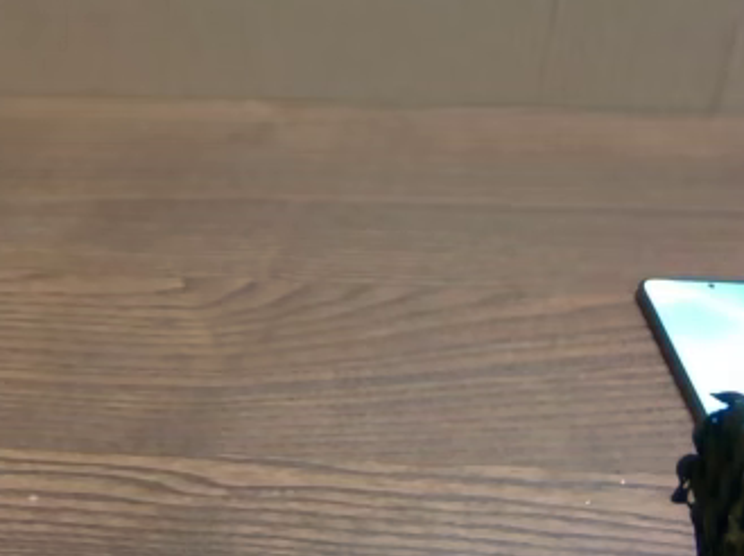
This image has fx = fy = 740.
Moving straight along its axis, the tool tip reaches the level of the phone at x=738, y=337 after 9 inches.
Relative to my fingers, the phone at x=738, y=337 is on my right.
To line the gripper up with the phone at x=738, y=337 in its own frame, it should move 8 inches to the right and 6 inches down.
